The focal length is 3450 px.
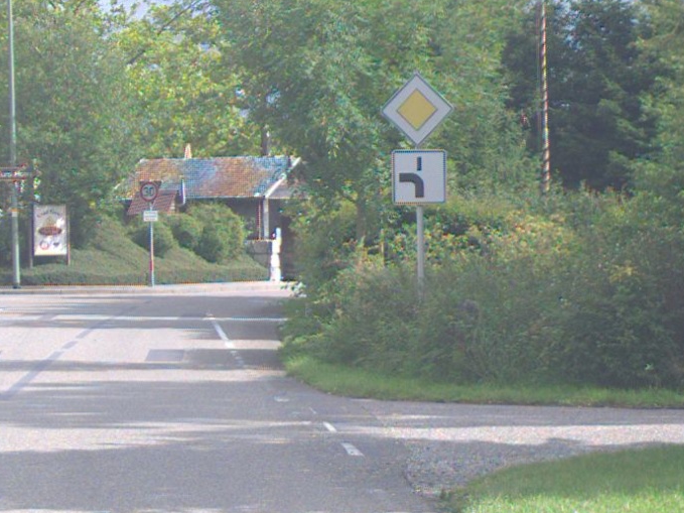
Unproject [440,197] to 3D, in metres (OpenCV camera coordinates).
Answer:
(1.10, -0.66, 38.73)

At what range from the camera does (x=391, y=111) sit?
44205 mm

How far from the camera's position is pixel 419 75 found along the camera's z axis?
45.2 metres

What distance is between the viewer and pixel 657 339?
114 feet

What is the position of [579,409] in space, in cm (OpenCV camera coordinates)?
(229, 146, 3345)

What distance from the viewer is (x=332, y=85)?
4419cm

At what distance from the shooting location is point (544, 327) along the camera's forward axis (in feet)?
122

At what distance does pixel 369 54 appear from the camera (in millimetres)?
43630

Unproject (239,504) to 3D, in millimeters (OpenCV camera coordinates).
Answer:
(-624, 1500, 20998)

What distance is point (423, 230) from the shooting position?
4653cm

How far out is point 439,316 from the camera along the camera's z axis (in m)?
39.4

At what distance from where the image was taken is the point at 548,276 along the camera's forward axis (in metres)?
41.2
